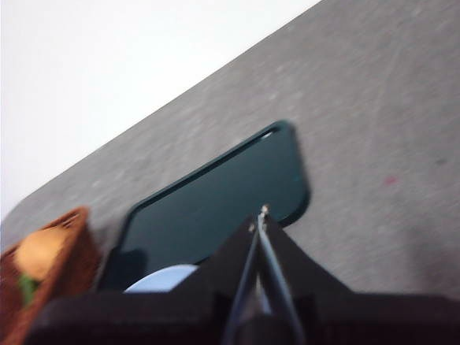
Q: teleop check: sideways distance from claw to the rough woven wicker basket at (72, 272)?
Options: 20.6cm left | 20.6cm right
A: 20.6cm left
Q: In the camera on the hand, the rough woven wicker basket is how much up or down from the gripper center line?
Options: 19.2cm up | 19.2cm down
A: 19.2cm down
